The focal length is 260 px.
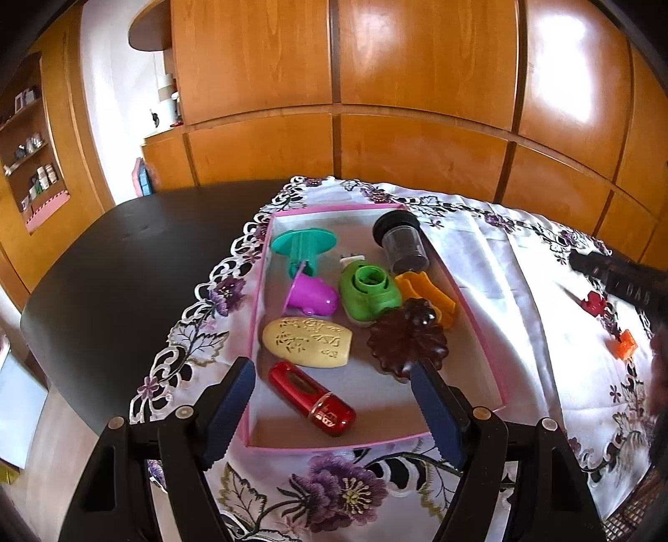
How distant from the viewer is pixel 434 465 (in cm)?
14.2

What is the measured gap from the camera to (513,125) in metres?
0.35

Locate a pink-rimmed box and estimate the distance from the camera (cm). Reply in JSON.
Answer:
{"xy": [476, 335], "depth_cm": 18.8}

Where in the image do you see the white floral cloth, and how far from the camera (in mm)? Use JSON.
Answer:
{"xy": [521, 292], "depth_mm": 263}

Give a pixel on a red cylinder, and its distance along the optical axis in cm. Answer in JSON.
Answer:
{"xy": [311, 398], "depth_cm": 16.1}

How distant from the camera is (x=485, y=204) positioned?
431 millimetres

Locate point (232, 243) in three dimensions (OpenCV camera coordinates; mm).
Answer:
(-141, -68, 341)

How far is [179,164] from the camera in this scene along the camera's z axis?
544 millimetres

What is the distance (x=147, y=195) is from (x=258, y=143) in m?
0.40

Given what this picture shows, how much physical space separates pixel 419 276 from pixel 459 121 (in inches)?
15.50

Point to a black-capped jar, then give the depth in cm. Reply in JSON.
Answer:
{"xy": [402, 244], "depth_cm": 25.5}

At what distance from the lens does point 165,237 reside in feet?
1.26

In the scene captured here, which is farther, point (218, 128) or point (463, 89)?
point (218, 128)

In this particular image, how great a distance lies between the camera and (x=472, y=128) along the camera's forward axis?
38.3 centimetres

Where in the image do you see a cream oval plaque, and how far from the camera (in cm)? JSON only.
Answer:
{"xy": [307, 343], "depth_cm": 19.1}

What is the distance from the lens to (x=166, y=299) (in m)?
0.27

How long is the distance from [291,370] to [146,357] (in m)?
0.17

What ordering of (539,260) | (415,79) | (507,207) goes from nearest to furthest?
(539,260) → (415,79) → (507,207)

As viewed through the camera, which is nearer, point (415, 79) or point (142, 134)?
point (415, 79)

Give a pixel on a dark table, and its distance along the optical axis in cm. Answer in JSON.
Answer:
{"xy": [125, 259], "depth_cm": 35.2}

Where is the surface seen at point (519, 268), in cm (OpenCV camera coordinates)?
(26.8, -3.3, 29.6)

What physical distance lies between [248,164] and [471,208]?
1.617 feet

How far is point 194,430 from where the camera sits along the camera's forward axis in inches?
2.49
